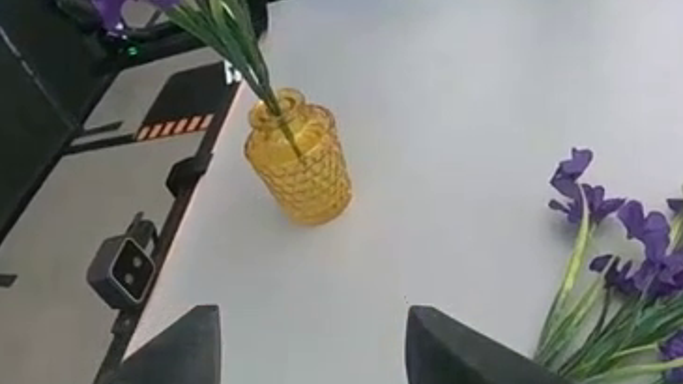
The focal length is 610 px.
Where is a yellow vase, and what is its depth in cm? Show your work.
Position in the image: (300, 162)
Edge pixels: (272, 110), (339, 214)
Size in the image = √((339 − 272)² + (214 − 110)²) = 124 px
True size ≈ 10.0 cm
Distance = focal length × true size / size in the image = 610 × 10.0 / 124 = 49.2 cm
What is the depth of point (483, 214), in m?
0.43
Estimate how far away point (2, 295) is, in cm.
220.3
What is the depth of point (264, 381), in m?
0.41
